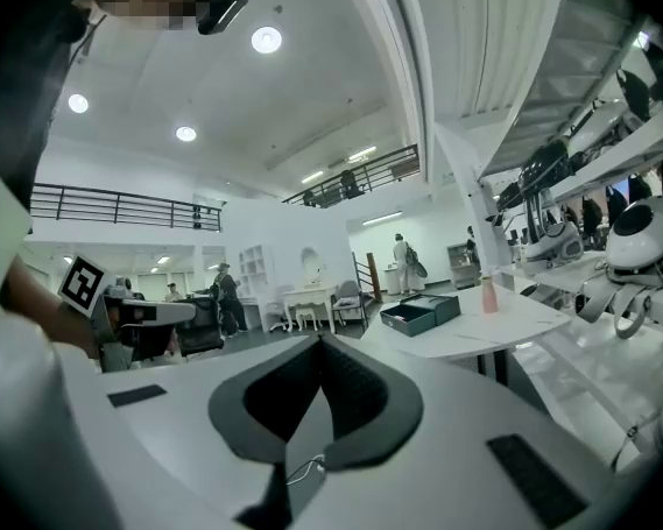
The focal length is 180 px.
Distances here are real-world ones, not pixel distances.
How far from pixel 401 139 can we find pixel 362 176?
328.1 cm

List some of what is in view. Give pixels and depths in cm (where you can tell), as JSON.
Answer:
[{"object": "small bottle", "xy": [489, 296]}, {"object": "box", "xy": [417, 312], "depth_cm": 70.2}, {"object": "white tabletop", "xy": [499, 329]}]

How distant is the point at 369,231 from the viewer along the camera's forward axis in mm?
5507

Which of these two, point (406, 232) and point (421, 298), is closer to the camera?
point (421, 298)

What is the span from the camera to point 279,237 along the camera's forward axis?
3.791 metres

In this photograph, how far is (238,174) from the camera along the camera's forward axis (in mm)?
6064

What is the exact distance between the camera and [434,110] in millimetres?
1252

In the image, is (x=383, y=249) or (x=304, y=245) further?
(x=383, y=249)

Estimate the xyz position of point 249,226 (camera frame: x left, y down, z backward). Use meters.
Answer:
(2.118, -0.986, -4.242)

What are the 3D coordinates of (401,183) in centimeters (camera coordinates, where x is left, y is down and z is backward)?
(-178.0, -202.9, -402.7)

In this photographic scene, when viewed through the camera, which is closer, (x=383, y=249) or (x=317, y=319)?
(x=317, y=319)

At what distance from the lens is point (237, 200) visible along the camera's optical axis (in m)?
4.580

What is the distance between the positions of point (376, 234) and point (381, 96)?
438.1cm

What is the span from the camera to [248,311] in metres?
3.866

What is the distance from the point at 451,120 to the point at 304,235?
298.3cm

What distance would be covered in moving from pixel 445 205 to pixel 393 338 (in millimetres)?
5422

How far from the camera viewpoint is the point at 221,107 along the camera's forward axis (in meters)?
3.135

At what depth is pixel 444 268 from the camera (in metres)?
4.748
